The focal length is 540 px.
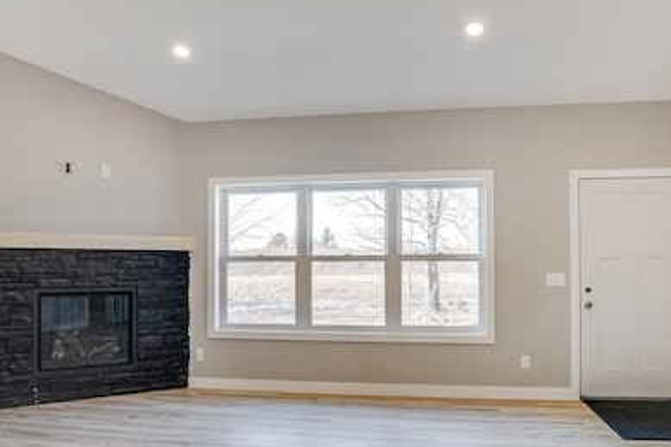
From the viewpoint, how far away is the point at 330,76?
461cm

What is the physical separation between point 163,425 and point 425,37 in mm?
3461

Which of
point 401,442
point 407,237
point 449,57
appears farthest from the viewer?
point 407,237

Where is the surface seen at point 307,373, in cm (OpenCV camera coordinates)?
(-26, 144, 507)

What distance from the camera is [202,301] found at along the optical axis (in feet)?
17.6

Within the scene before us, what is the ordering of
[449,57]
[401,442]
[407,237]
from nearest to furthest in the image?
1. [401,442]
2. [449,57]
3. [407,237]

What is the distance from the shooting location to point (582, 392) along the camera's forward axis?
15.0 ft

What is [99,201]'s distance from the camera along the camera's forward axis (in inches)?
199

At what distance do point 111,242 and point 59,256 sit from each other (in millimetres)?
428

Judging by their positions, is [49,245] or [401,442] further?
[49,245]

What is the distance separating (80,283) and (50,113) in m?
1.48

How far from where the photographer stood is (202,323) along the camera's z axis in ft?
17.5

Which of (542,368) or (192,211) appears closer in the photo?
(542,368)

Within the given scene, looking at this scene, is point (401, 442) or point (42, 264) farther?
point (42, 264)

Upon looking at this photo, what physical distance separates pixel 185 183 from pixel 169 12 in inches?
75.5

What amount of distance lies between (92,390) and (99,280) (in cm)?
99

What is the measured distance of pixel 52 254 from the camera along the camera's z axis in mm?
4737

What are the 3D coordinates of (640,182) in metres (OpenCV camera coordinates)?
(2.69, -0.36, 4.68)

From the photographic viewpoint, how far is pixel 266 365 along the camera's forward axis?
5168mm

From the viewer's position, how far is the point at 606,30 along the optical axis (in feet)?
12.8

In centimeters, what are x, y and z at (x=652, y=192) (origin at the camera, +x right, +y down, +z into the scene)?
(278, -27, 465)

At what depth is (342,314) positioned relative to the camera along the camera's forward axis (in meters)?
5.18

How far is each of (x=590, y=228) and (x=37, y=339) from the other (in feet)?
16.1
